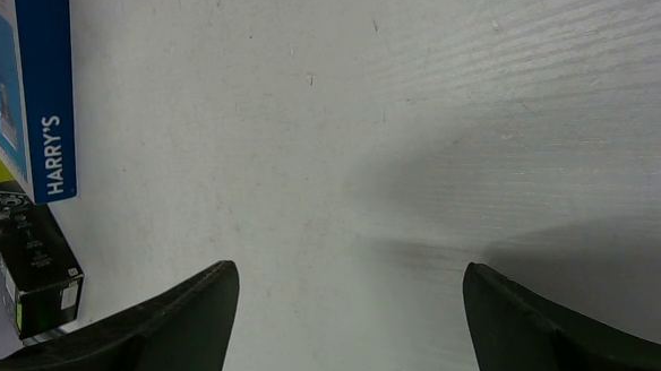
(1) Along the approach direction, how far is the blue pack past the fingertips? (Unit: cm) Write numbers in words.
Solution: twenty centimetres
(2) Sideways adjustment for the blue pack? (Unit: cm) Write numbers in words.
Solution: left: twenty-four centimetres
